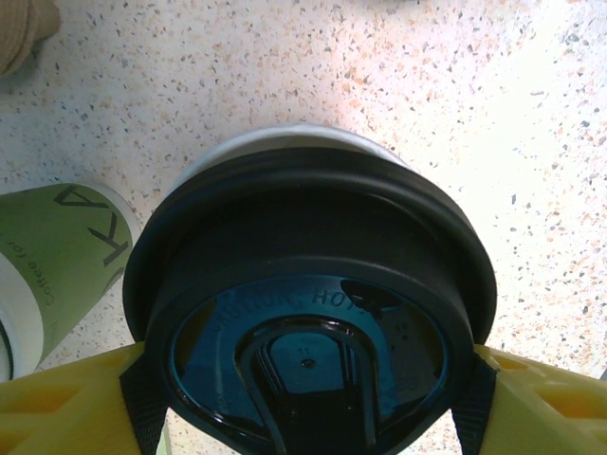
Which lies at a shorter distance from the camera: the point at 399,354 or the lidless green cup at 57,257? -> the point at 399,354
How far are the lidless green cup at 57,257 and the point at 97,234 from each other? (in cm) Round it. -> 3 centimeters
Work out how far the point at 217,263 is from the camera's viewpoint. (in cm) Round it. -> 7 centimeters
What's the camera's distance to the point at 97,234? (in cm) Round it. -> 18 centimeters
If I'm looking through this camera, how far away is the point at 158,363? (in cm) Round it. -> 8 centimeters
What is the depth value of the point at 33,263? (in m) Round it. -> 0.14 meters
